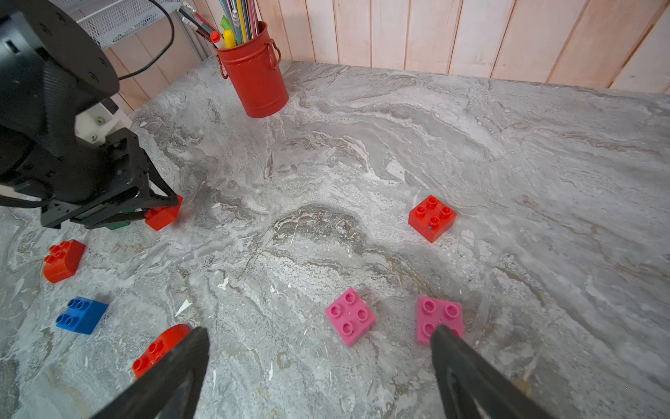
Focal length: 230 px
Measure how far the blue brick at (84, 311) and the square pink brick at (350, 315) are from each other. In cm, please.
Around 30.7 centimetres.
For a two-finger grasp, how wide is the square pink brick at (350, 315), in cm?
Around 3.2 centimetres.
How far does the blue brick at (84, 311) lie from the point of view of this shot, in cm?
Around 27.0 centimetres.
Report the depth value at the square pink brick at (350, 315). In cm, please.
Around 20.4 centimetres.
